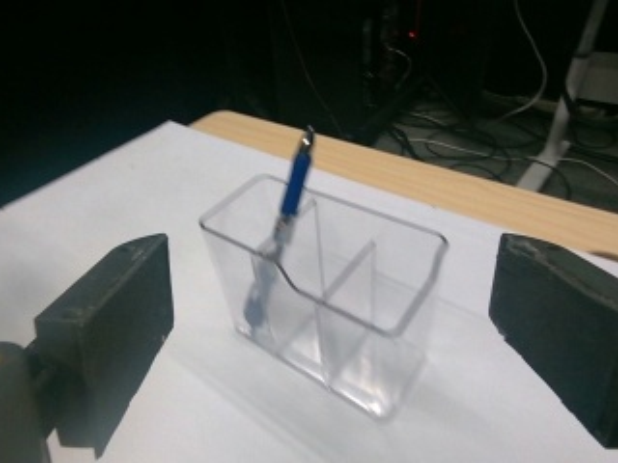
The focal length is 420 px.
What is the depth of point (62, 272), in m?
0.375
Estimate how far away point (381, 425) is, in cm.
24.2
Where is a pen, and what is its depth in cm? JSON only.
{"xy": [300, 166], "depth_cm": 25.0}
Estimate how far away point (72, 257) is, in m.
0.391
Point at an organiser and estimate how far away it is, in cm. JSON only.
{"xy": [329, 294], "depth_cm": 21.6}
